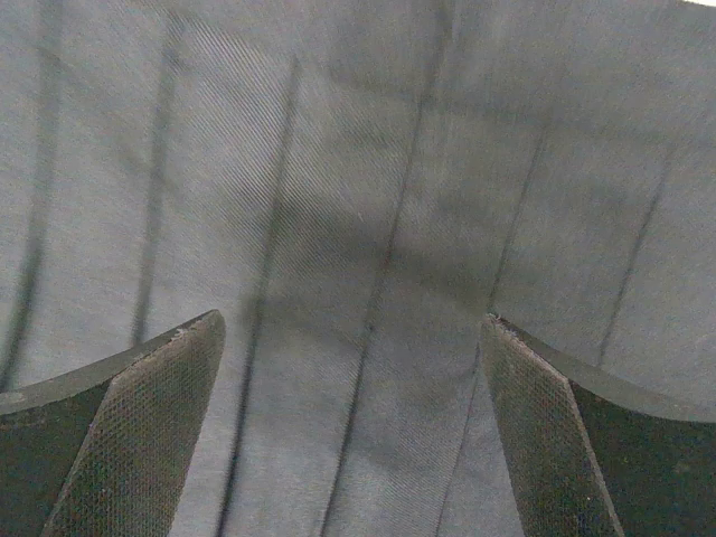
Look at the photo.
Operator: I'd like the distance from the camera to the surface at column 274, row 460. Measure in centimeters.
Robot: around 18.3 cm
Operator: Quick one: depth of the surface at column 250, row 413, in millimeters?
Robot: around 176 mm
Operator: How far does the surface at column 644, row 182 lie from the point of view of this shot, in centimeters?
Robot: around 14.3 cm
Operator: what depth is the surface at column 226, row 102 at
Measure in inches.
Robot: around 5.5 in
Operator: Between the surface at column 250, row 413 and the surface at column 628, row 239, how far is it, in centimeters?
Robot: around 15.5 cm
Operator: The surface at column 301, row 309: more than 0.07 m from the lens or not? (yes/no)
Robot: yes
